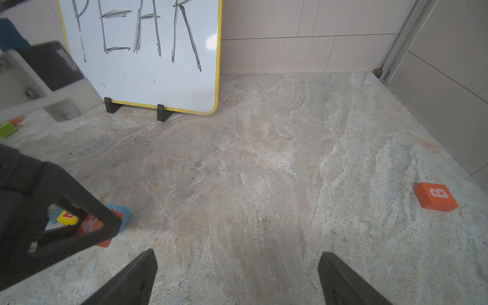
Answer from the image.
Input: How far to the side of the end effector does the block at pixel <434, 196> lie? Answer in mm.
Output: 258 millimetres right
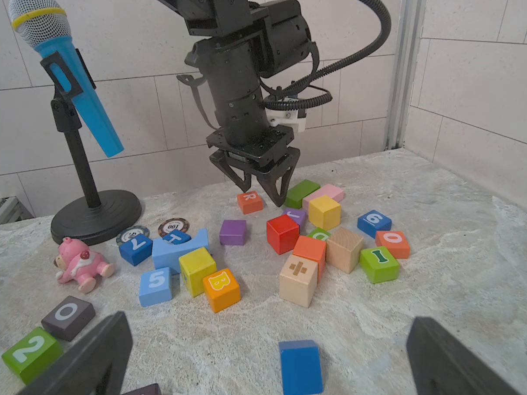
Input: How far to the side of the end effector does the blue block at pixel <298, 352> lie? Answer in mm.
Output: 24 millimetres right
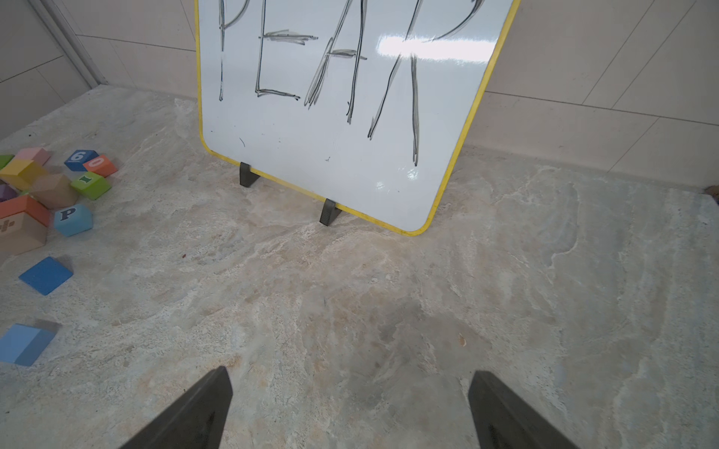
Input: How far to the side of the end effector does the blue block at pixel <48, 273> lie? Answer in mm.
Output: 335 millimetres left
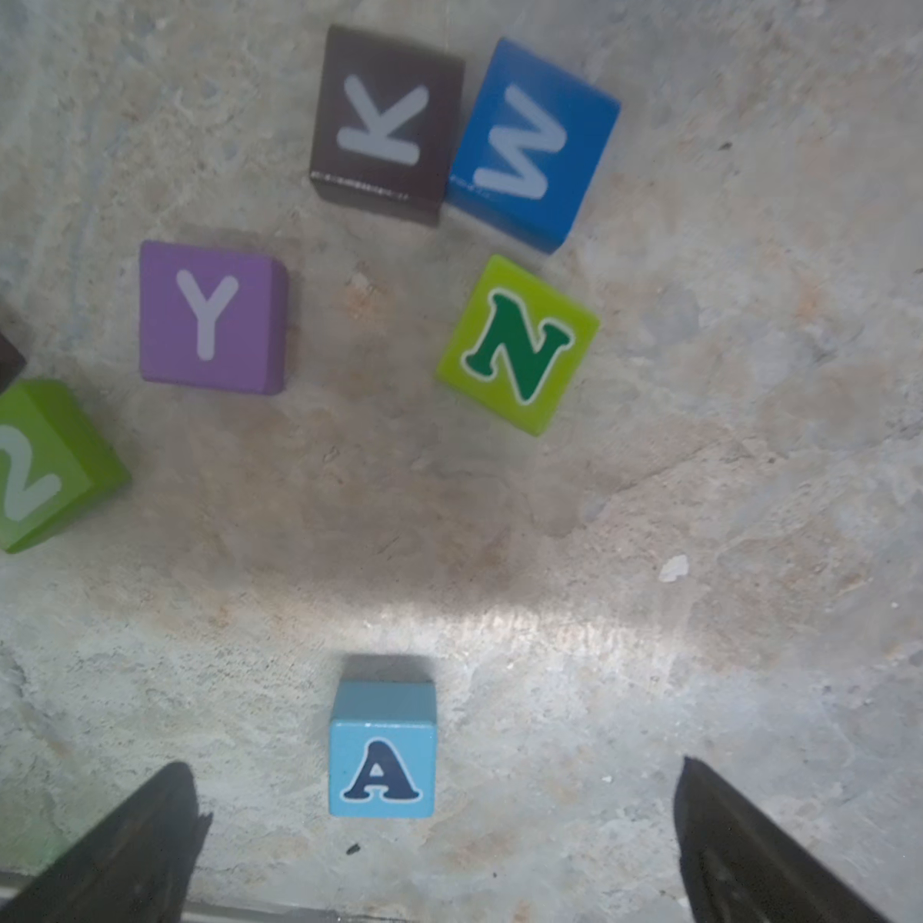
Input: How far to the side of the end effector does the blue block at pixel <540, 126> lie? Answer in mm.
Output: 21 millimetres right
